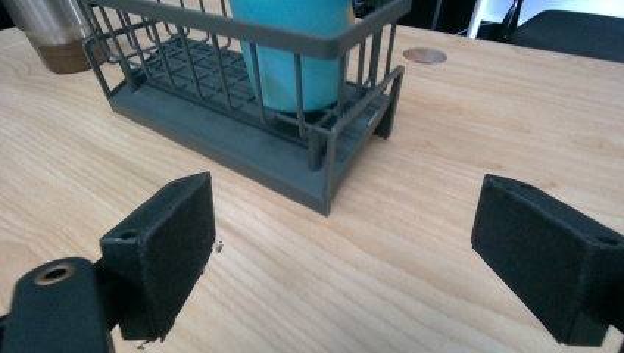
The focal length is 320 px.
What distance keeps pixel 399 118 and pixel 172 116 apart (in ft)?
0.602

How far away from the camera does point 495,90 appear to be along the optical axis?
0.303 meters

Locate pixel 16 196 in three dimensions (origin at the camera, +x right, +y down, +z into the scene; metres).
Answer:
(-0.195, 0.013, 0.210)

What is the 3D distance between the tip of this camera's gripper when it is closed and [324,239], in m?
0.073

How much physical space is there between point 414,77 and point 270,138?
188mm

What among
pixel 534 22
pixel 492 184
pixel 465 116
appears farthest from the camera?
pixel 534 22

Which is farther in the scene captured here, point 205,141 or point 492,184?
point 205,141

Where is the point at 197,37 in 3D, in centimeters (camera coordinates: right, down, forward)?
(-15.3, -18.7, 42.9)

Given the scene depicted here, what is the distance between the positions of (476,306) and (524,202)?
0.099m

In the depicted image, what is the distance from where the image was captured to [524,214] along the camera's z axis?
0.072 meters

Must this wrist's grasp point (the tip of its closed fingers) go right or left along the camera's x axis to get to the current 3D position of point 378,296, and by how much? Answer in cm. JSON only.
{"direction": "right", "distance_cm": 2.4}

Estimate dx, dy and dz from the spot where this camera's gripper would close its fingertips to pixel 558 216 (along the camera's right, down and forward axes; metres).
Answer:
(0.042, 0.002, -0.047)

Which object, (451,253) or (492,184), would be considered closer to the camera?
(492,184)

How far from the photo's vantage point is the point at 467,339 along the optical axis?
0.455 ft

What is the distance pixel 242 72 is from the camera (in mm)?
270

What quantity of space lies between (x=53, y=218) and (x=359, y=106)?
0.644 ft

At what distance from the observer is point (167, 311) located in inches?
2.66

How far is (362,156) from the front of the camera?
0.233 meters

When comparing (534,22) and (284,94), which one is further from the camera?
(534,22)

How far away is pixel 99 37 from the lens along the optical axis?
245mm

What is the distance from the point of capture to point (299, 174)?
196 millimetres

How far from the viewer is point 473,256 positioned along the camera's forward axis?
169mm

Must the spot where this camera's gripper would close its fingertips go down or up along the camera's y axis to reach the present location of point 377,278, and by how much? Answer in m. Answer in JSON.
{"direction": "down", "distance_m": 0.045}

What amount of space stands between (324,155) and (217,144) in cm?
7.8

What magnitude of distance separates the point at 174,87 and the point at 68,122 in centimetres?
11.0

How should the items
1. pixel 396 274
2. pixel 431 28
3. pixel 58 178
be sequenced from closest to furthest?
1. pixel 396 274
2. pixel 58 178
3. pixel 431 28

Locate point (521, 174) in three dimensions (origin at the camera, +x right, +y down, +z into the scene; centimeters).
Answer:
(14.2, -0.1, 21.5)
